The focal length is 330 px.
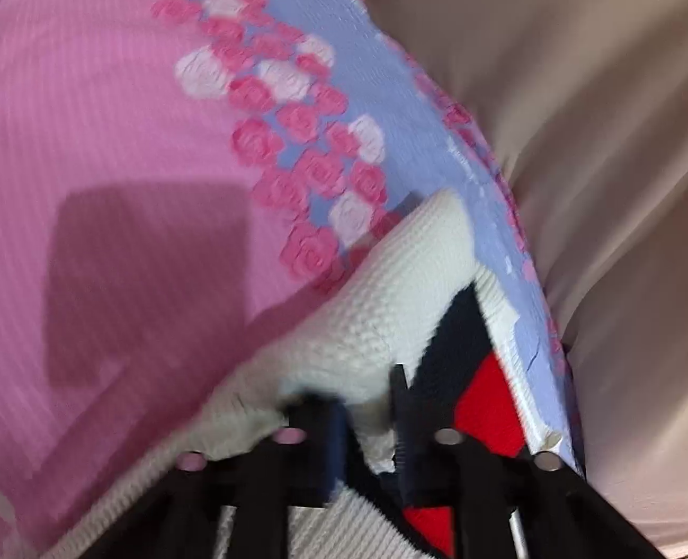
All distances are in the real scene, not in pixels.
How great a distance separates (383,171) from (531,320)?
10.99 inches

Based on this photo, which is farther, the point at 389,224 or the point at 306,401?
the point at 389,224

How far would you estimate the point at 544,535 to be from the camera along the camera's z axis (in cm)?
4.4

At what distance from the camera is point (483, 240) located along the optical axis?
0.296 meters

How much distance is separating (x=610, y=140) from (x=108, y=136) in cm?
44.8

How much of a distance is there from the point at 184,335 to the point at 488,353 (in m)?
0.189

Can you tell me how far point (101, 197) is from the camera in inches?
4.06

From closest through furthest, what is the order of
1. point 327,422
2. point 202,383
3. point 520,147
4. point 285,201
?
point 327,422
point 202,383
point 285,201
point 520,147

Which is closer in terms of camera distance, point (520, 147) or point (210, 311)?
point (210, 311)

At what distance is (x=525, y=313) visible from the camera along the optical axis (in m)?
0.343

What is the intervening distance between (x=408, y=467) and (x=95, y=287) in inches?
4.76

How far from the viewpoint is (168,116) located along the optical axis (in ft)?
0.419

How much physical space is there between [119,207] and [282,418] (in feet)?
0.344

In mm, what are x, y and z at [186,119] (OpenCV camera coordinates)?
(-79, -79, 134)

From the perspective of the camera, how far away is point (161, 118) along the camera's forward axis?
0.125m

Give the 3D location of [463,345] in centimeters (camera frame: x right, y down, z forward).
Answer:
(7.3, 4.1, 18.9)

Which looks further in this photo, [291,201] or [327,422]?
[291,201]

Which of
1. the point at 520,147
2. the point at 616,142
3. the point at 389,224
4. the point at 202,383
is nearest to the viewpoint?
the point at 202,383

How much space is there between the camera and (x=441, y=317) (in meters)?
0.178

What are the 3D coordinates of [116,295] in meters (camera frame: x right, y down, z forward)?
(-0.087, 0.005, 0.102)

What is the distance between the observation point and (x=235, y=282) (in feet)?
0.448

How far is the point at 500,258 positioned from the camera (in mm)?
316

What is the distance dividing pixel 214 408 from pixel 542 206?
446mm
